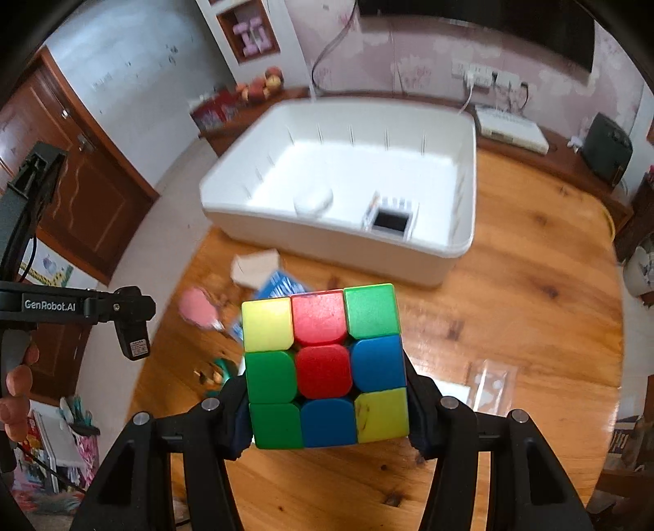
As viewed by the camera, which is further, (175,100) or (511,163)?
(175,100)

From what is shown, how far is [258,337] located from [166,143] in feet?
7.743

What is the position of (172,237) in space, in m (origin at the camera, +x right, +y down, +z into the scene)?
(-1.001, -0.323, 1.346)

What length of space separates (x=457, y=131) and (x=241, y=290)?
349 millimetres

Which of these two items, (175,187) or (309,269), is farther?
(175,187)

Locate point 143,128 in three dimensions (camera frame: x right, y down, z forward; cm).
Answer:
(-149.2, -126.8, 127.7)

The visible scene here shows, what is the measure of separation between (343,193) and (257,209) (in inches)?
5.38

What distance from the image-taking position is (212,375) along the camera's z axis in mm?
210

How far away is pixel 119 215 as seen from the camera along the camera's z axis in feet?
4.670

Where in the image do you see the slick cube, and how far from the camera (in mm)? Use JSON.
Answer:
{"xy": [325, 366], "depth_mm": 75}

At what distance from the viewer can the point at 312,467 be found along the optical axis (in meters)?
0.192

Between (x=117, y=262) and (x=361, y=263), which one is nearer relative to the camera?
(x=361, y=263)

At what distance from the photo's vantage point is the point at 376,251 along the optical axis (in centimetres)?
20.9

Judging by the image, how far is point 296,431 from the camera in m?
0.070

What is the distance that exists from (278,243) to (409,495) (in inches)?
11.50

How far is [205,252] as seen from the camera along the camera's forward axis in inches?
12.89

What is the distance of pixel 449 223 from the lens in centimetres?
26.5

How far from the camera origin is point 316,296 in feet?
0.263
